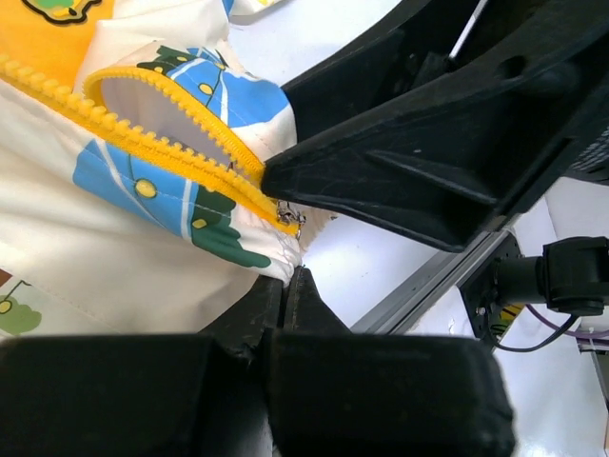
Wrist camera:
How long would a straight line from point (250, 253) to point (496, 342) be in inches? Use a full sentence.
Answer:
As the crow flies, point (250, 253) to point (496, 342) is 19.0 inches.
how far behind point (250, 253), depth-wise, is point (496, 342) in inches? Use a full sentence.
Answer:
From the camera, point (496, 342) is more distant than point (250, 253) by 14.7 inches.
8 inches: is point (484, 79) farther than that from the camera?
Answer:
No.
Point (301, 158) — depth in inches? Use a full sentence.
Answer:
In camera coordinates, point (301, 158) has a depth of 4.5 inches.
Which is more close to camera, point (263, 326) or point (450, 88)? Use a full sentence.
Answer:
Out of point (263, 326) and point (450, 88), closest to the camera is point (263, 326).
